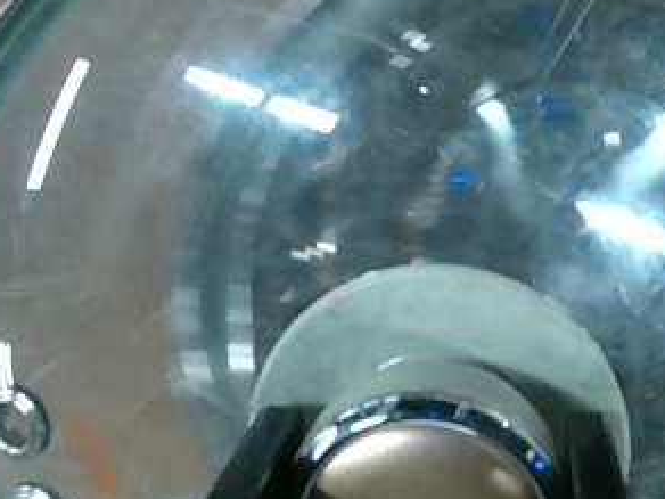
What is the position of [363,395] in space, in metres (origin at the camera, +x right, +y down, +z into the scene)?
(0.005, 0.022, 0.141)

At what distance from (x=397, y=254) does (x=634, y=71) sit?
8.2cm

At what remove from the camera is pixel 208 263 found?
0.231 m

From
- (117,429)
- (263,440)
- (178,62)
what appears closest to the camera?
(263,440)

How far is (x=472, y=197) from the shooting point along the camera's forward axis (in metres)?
0.258

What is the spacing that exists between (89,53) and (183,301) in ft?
0.214

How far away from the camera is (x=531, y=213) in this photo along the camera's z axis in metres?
0.257

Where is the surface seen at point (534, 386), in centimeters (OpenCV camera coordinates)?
(3.5, 2.4, 15.2)

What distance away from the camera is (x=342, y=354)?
159mm

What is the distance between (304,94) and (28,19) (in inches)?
2.54

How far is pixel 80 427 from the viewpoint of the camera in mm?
227

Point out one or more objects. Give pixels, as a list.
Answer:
- glass (506, 124)

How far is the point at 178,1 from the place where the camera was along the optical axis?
20.2cm

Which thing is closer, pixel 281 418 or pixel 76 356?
pixel 281 418

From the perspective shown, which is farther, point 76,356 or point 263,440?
point 76,356

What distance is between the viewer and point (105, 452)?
229 millimetres

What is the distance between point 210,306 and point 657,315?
121 millimetres

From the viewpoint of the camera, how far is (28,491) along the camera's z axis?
0.729ft
